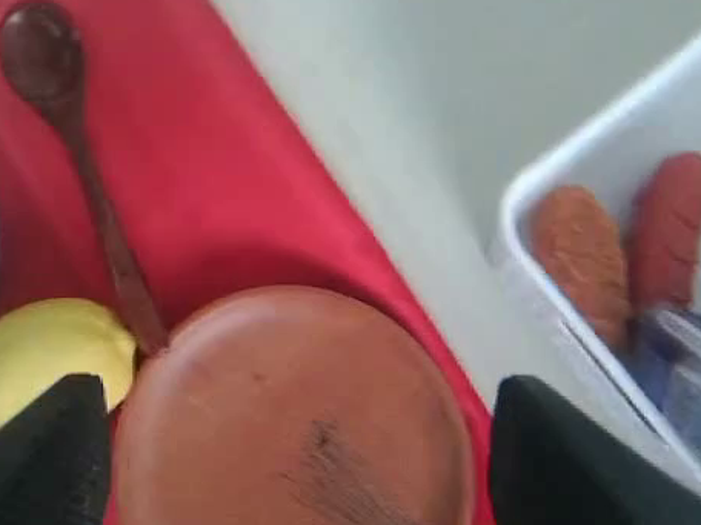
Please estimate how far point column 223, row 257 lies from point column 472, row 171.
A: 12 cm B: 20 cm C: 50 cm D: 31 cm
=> A
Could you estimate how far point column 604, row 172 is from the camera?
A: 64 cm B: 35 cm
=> B
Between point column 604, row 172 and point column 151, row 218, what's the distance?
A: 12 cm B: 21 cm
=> B
